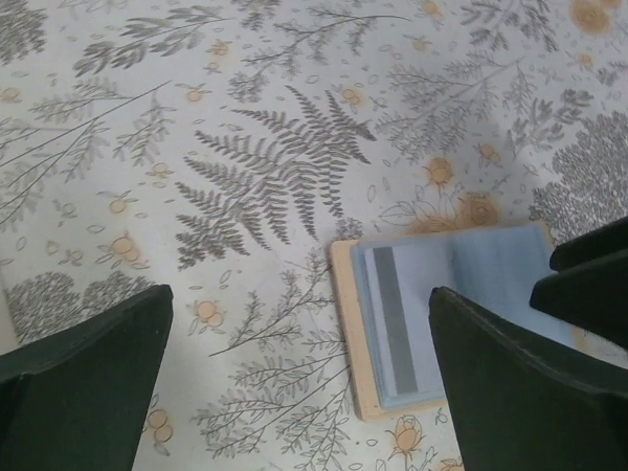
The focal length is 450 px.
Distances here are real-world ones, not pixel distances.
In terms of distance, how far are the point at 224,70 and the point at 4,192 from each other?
153 mm

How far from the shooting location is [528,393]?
8.5 centimetres

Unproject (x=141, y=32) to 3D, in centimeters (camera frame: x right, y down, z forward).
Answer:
(-11.5, -13.5, 29.8)

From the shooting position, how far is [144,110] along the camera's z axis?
0.922ft

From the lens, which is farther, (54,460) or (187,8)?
(187,8)

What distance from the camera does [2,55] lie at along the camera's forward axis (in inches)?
10.70

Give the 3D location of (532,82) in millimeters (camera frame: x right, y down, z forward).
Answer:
(175, -123, 361)

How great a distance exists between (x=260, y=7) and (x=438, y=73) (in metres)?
0.141

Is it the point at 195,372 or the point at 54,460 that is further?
the point at 195,372

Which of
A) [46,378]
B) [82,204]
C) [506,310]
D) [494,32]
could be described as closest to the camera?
[46,378]

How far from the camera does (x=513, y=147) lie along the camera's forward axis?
0.336 meters

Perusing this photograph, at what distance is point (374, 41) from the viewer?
33.9 centimetres

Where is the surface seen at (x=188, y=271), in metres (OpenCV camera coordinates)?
(-0.072, 0.021, 0.256)

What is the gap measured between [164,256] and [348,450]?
0.148 meters

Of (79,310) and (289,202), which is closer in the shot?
(79,310)

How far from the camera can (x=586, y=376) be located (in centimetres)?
7.7

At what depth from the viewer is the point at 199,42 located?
1.003ft

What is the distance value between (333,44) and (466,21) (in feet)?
0.397

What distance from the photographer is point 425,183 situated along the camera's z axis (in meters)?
0.309

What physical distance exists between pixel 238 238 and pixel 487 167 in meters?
0.186

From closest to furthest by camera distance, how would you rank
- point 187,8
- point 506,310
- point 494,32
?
1. point 506,310
2. point 187,8
3. point 494,32

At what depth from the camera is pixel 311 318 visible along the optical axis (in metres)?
0.263

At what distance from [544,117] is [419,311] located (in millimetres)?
199
